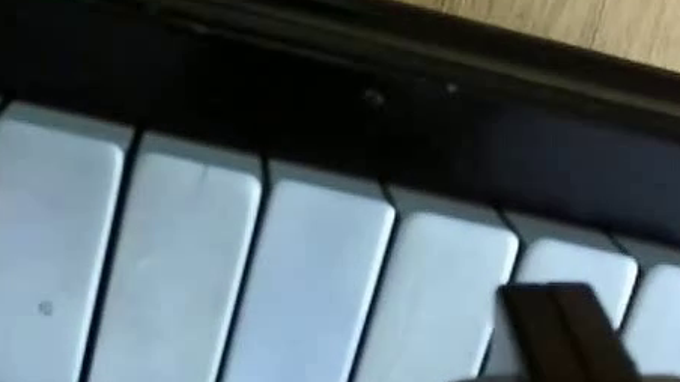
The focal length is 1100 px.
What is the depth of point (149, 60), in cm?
19.9
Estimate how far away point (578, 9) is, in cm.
90.3
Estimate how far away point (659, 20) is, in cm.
91.0
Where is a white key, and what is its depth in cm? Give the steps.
Position in the image: (325, 211)
Edges: (242, 296), (362, 324)
Apparent span = √((362 - 242)² + (324 - 296)²) = 123 px
Physical span ≈ 2.2 cm
Distance from the camera = focal length · physical span / apparent span = 1100 · 2.2 / 123 = 19.7 cm
